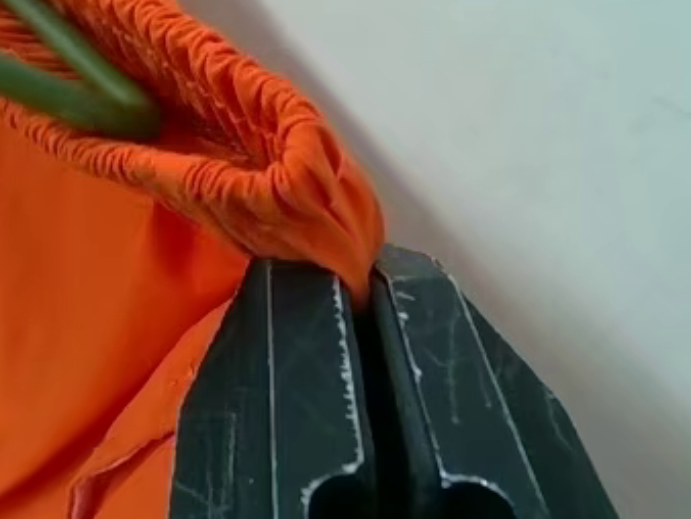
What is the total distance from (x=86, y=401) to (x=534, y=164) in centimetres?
9.8

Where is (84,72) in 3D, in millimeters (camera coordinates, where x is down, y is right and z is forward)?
(-21, -30, 89)

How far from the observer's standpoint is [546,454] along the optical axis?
0.06 m

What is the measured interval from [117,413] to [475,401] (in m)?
0.11

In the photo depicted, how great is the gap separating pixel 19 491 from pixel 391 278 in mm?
119

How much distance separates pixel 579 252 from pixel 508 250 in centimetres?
1.2

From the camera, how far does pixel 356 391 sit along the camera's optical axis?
6.4 cm

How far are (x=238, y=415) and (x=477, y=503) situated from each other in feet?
0.06

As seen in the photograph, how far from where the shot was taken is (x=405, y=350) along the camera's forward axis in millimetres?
68

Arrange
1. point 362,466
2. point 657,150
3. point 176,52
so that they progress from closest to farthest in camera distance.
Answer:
point 362,466
point 176,52
point 657,150

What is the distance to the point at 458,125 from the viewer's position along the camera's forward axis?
0.16 m

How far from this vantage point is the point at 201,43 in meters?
0.08

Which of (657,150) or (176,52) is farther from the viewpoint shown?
(657,150)

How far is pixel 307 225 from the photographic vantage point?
0.07m

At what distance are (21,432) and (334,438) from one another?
122 millimetres

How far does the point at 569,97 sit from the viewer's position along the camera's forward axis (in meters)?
0.16

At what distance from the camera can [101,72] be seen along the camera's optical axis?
89 millimetres

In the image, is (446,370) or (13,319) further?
(13,319)

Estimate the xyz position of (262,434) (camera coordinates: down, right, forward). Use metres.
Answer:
(0.013, -0.006, 0.062)

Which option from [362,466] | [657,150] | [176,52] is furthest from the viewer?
[657,150]

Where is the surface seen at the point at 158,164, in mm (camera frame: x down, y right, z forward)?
(-10, -19, 81)

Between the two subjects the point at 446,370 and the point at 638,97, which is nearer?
the point at 446,370

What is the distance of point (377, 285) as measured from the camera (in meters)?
0.07
